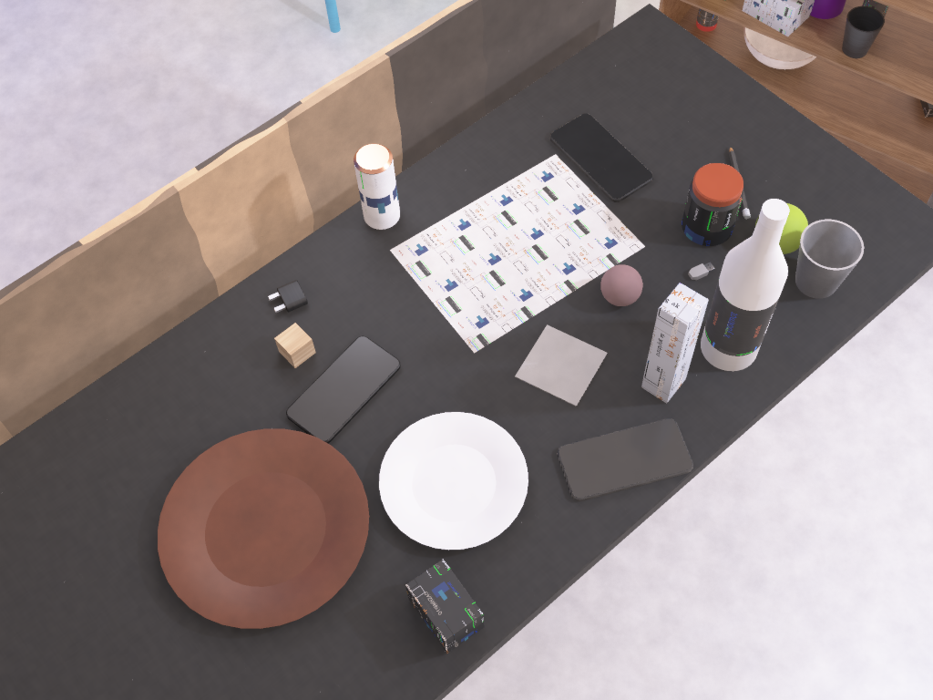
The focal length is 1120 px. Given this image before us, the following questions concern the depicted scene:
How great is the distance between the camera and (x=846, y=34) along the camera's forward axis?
2.325m

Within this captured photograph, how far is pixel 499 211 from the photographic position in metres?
1.624

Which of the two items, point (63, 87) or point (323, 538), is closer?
point (323, 538)

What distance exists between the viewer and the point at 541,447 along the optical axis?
1.432 meters

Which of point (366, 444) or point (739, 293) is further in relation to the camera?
point (366, 444)

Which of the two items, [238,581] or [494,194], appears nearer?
[238,581]

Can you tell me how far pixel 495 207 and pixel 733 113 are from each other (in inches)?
15.92

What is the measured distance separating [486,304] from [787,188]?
482mm

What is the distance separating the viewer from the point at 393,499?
138.8 centimetres

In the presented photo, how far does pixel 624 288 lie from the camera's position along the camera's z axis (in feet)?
4.892

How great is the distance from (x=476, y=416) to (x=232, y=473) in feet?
1.049

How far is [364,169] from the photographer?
1.501 m

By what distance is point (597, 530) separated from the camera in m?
1.374

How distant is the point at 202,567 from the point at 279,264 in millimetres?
453

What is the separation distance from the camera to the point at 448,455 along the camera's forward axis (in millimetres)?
1427

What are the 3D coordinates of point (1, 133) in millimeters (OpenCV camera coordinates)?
(-1186, -552, 2844)

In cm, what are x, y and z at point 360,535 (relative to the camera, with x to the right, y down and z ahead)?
(-13.0, 22.6, 136.3)
